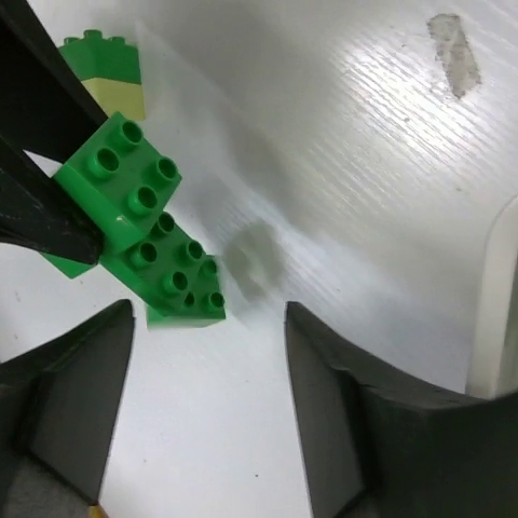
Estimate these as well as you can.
Consider two claims. First: the long dark green lego at column 93, row 56 is farther from the lens than the small dark green lego at column 118, row 177. Second: the small dark green lego at column 118, row 177 is farther from the lens than the long dark green lego at column 93, row 56. Which one is correct, the first claim or the second claim?

The first claim

Would the long dark green lego at column 93, row 56 need a longer hook than the small dark green lego at column 118, row 177 to pull it in to the camera?

Yes

With the camera turning leftward, would whatever is at the centre of the current view leave the shot earlier or later than the long dark green lego at column 93, row 56?

Earlier

